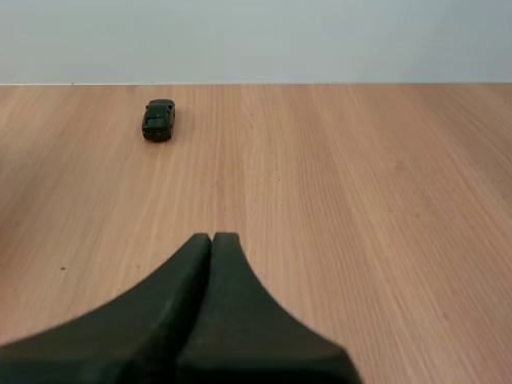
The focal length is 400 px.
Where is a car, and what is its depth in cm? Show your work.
Pixel: (157, 119)
Opposite edges: (142, 118), (173, 121)
Span in the image = √((173 − 142)² + (121 − 118)²) = 31 px
Physical span ≈ 2.9 cm
Distance = focal length × physical span ÷ span in the image = 400 × 2.9 ÷ 31 = 37.4 cm
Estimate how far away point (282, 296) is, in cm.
24.9
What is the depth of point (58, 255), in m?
0.270
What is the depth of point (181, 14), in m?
0.435
